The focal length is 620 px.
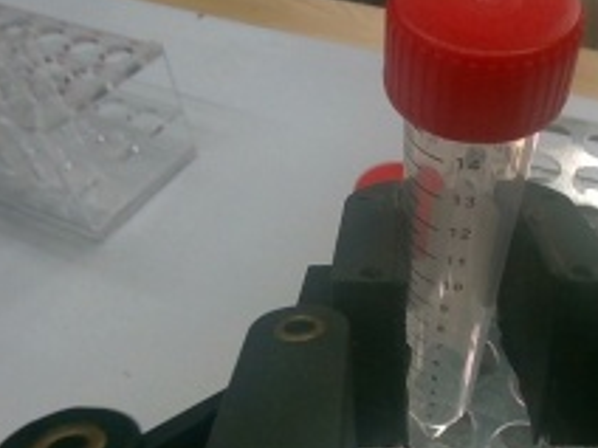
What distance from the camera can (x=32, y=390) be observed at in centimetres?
27.7

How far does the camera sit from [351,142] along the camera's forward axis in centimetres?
37.3

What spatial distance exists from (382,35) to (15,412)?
37.3 centimetres

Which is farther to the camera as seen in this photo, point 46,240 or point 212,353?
point 46,240

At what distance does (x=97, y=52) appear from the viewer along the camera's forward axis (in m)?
0.334

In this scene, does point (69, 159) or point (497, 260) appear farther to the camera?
point (69, 159)

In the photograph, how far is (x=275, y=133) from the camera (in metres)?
0.387

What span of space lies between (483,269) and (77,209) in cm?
29.3

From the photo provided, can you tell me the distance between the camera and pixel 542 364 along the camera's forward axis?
7.5cm

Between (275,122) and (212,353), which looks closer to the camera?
(212,353)

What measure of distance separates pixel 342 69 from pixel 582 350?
381 mm

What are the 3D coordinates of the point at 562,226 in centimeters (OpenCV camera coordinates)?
(3.6, 0.0, 8.0)

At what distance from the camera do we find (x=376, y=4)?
1.821m

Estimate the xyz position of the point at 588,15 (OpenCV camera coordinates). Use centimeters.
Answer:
(73.6, -53.7, 147.5)

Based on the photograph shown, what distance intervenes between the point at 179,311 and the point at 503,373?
0.171 metres

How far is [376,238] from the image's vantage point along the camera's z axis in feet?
0.275

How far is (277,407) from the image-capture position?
6.1cm
